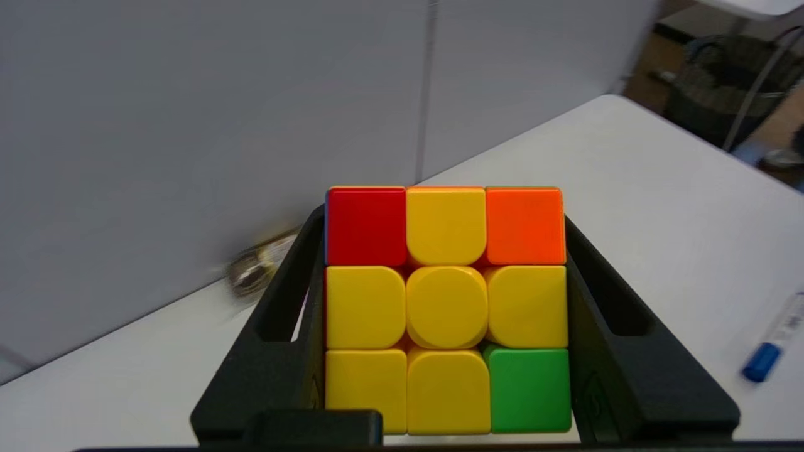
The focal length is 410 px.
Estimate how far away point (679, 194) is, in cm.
50.6
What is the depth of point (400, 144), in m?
0.438
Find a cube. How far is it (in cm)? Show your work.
Pixel: (529, 372)
Edges: (490, 389), (569, 386)
Size in the image = √((569 - 490)² + (389 - 386)²) = 79 px
Real size ≈ 1.8 cm
Depth = focal length · real size / size in the image = 410 · 1.8 / 79 = 9.3 cm
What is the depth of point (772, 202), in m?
0.501
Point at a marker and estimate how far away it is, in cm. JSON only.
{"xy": [766, 355], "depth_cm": 35.5}
